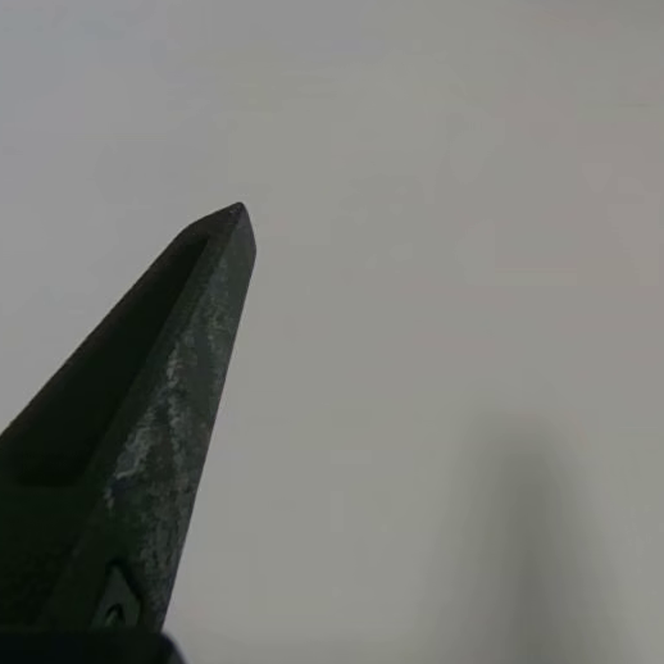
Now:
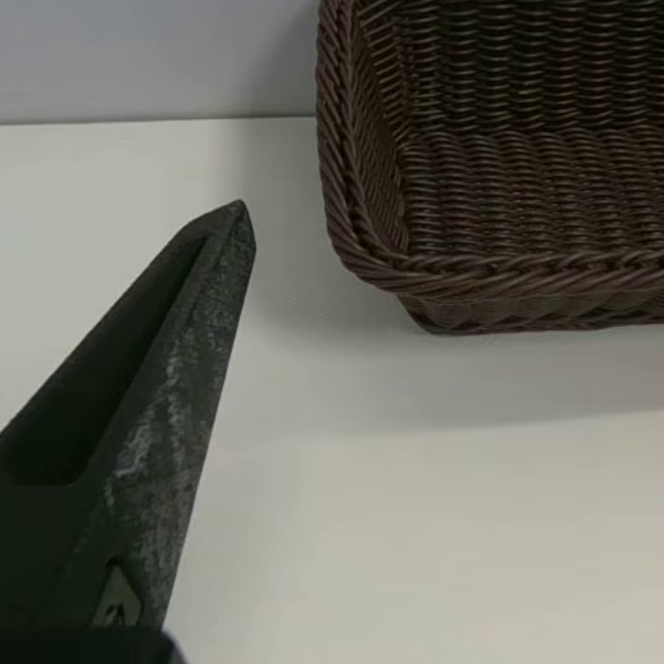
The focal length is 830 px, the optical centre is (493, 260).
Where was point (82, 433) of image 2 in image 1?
on the gripper
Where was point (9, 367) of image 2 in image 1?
out of view
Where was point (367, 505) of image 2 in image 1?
out of view
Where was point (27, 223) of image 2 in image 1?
out of view
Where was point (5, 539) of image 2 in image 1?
on the gripper
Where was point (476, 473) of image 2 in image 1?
out of view
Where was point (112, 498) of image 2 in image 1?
on the gripper
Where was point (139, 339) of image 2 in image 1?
on the gripper
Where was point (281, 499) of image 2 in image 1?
out of view
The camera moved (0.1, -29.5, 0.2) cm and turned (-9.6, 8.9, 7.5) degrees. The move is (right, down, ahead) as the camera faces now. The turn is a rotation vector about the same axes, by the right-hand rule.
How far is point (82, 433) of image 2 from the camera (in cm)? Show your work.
Same point in image 1: it moves with the camera, so can't triangulate
Estimated depth ≈ 8.0 cm
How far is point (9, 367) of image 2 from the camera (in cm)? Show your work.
Same point in image 1: out of view, so can't triangulate
Estimated depth ≈ 38.5 cm
